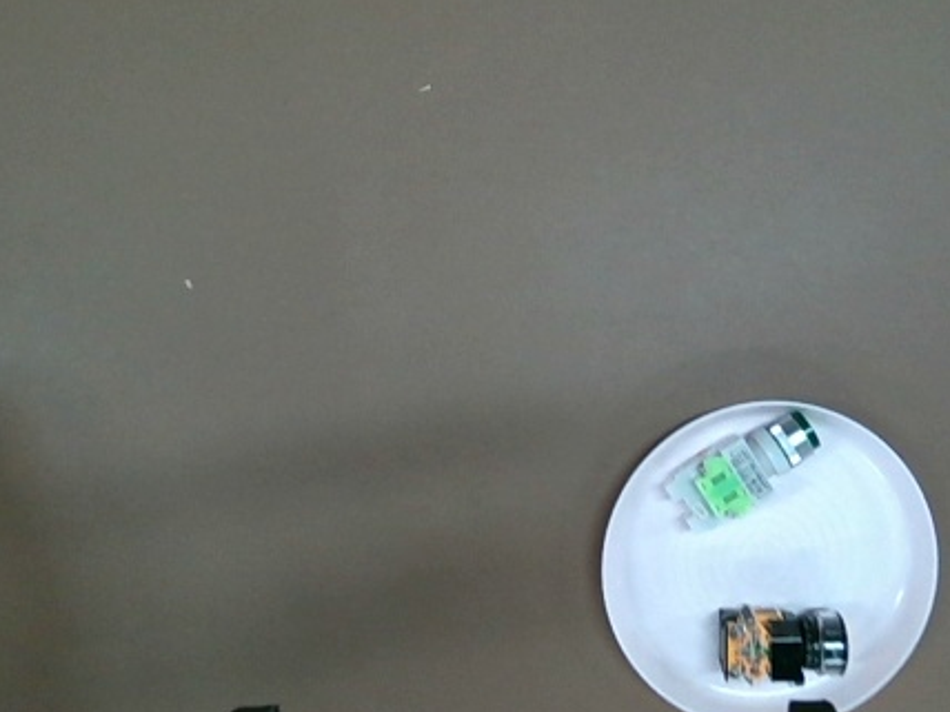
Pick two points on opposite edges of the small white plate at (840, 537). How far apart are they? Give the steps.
Real span ≈ 18.5 cm
Edges: (608, 614), (928, 515)
Apparent span = sqrt((928 - 608)^2 + (614 - 515)^2) = 335 px
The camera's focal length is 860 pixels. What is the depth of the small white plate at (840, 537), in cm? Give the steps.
Depth = focal length * real span / apparent span = 860 * 18.5 / 335 = 47.5 cm
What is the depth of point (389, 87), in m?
0.459
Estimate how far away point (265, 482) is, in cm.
47.6
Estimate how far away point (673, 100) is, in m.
0.463
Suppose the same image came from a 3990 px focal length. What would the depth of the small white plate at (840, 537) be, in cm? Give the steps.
Depth = focal length * real span / apparent span = 3990 * 18.5 / 335 = 220.3 cm
